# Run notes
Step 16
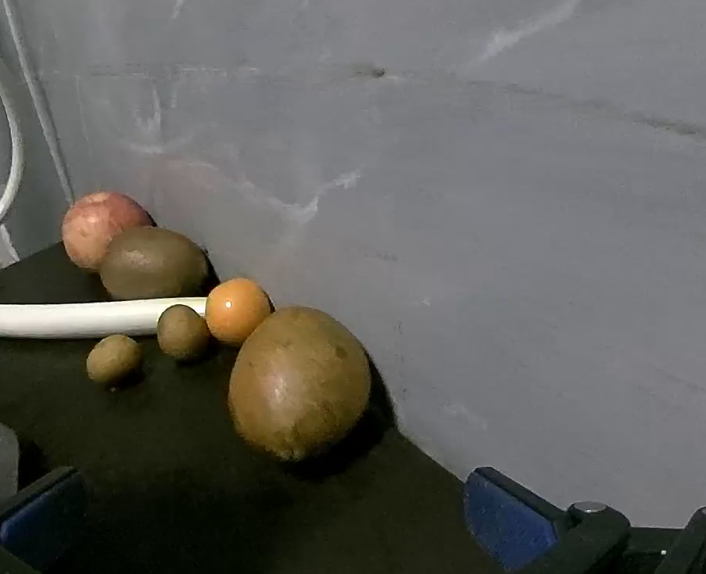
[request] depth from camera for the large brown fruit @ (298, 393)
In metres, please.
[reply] 0.204m.
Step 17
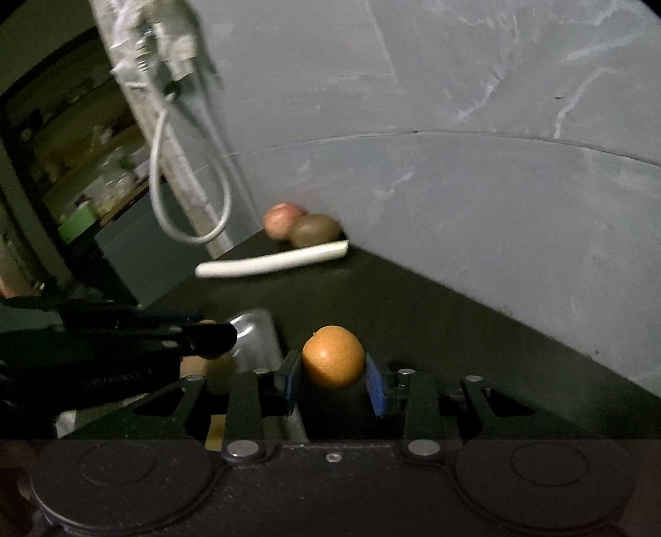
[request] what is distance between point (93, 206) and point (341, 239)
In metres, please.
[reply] 1.880m.
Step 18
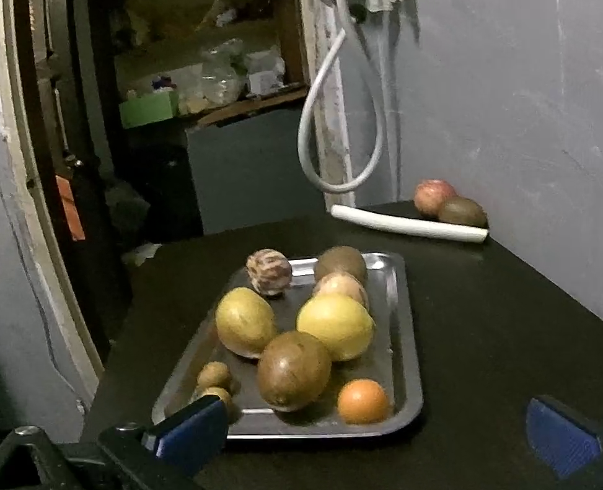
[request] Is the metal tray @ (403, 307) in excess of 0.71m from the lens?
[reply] No.
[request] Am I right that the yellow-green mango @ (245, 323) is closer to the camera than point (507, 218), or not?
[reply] Yes.
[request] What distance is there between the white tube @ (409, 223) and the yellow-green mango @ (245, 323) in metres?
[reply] 0.312m.
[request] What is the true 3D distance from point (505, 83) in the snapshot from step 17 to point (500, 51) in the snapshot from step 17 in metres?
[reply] 0.019m.
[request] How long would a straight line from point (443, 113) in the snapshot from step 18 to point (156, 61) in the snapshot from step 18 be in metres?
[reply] 1.811m.
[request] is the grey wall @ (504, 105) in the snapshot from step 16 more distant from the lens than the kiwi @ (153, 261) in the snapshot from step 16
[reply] No.
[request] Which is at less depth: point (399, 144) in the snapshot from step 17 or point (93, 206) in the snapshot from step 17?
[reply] Point (399, 144) in the snapshot from step 17.
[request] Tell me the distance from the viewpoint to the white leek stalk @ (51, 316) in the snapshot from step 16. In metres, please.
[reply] 0.314m.
